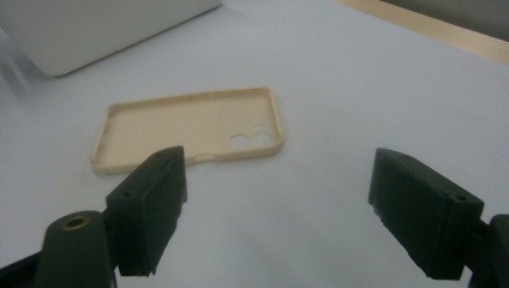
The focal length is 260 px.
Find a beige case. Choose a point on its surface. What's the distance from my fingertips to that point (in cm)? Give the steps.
Where the fingertips would meet: pixel (274, 159), depth ~ 11.2 cm
Beige case: pixel (223, 123), depth ~ 25.0 cm
Ahead = object depth - fingertip depth = 25.0 - 11.2 = 13.8 cm
Right of the fingertips ~ -3.8 cm
Down from the fingertips ~ -2.6 cm
Total distance = sqrt(ahead**2 + right**2 + down**2) = sqrt(13.8**2 + (-3.8)**2 + (-2.6)**2) = 14.5 cm
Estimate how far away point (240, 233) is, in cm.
18.6
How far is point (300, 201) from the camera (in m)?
0.199
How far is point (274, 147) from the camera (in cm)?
22.3
